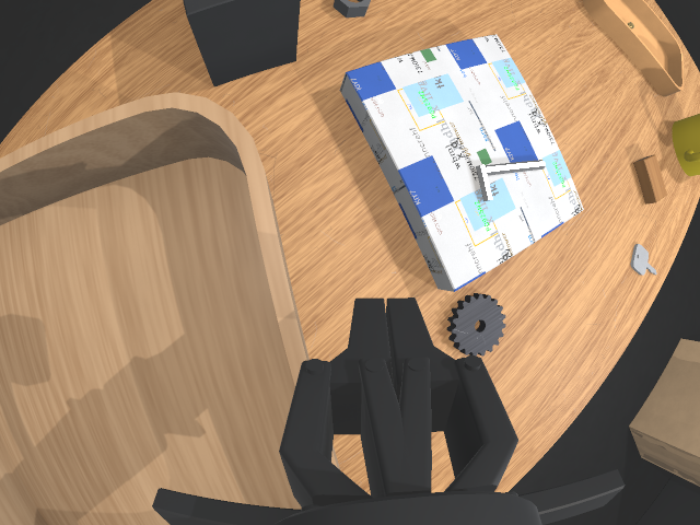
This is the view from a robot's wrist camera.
### Figure out the depth difference between the block at pixel (650, 179) and the closer box at pixel (443, 147)
Report lengths in centimetres.
5.3 cm

### Can you tell how far pixel (532, 268) is from the camera (centimetres)?
24.9 cm

### quick check: pixel (142, 130) or the bin at pixel (142, 318) closer to cam?
Pixel (142, 130)

### How far does the camera sit from the hex key at pixel (503, 170) (centimetres)?
20.8 cm

### Estimate how far from the lens the gear at pixel (467, 323) is. Report lengths in centimetres.
23.0 cm

### Give an estimate of the distance between the hex key at pixel (503, 170) and the box at pixel (443, 147). Report lengths in centimetres.
4.3 cm

